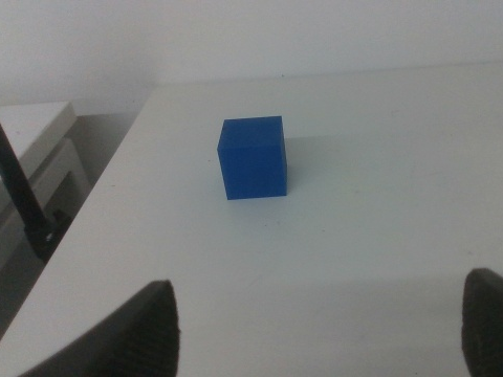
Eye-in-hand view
1. How far left/right must the TCP travel to sit in line with the dark pole at (9, 169) in centimetres? Just the number. Positive means right.
-25.0
2. Looking down the gripper's axis, how far ahead of the tips is the dark pole at (9, 169) in centimetres? Just the number.
27.4
